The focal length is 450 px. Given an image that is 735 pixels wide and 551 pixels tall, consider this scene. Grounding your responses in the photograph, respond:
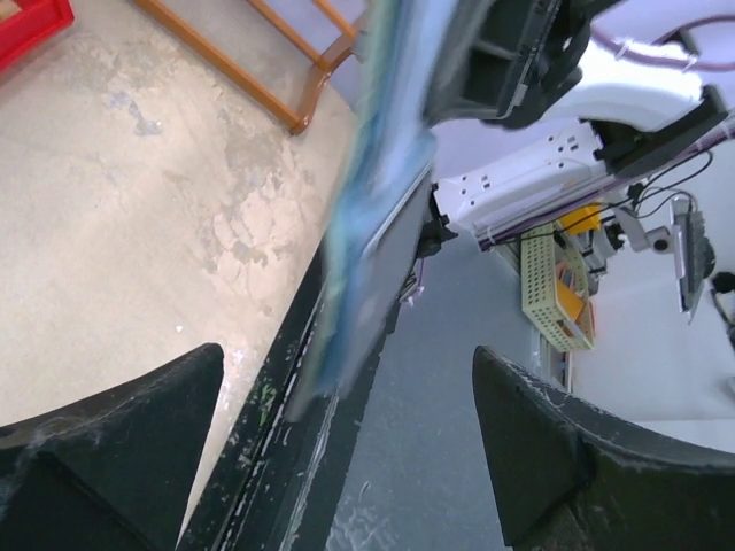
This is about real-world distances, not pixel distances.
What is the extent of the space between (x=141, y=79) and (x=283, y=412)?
0.411 meters

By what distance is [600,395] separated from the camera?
9.635 ft

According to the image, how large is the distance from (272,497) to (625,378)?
3.026 m

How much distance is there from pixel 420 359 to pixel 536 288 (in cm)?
43.9

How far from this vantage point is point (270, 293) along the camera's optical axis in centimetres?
53.7

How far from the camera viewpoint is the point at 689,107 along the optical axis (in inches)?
15.96

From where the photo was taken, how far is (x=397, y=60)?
12.1 centimetres

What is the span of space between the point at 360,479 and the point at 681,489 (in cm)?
52.2

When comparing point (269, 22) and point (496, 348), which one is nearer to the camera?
point (269, 22)

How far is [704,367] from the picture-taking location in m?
2.591

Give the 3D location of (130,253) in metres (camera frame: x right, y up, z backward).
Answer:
(-0.237, 0.026, -0.432)

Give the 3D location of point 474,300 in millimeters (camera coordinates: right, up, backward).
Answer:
(199, -41, -878)

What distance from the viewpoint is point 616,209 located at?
2.847 ft

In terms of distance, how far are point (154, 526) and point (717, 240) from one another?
3.622 m

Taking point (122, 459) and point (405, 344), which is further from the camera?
point (405, 344)

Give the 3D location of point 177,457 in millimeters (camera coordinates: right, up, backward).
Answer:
(-52, -48, -119)

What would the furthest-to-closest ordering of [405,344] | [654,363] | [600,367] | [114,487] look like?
[600,367] > [654,363] > [405,344] > [114,487]

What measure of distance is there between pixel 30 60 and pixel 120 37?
0.110 m

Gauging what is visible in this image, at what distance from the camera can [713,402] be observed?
2.447 metres

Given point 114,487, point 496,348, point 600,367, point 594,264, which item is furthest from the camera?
point 600,367

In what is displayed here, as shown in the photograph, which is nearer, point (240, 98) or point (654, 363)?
point (240, 98)

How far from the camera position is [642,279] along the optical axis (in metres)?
3.249

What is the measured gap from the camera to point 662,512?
0.198 ft
